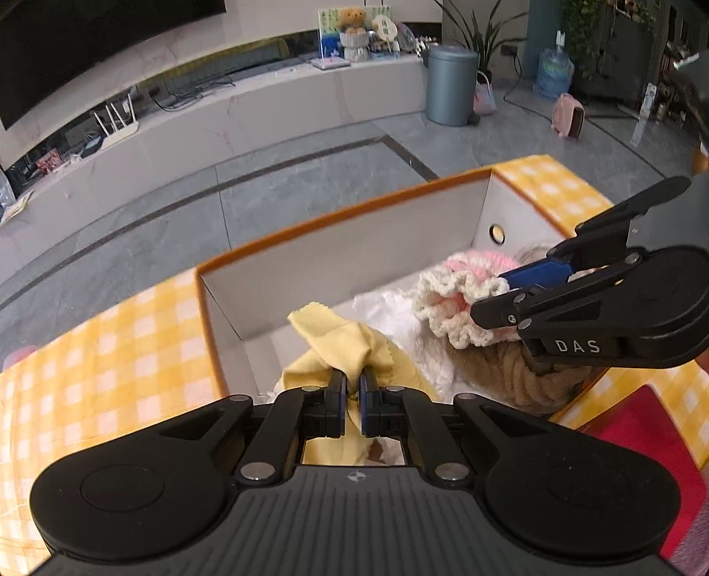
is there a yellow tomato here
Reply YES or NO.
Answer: NO
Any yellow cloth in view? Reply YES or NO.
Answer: YES
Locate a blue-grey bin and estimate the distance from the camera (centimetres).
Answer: (450, 84), 124.8 centimetres
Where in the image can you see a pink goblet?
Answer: I can't answer that: there isn't a pink goblet in the photo.
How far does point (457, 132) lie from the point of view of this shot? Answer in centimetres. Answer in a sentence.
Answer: The camera sees point (457, 132) at a depth of 136.9 centimetres.
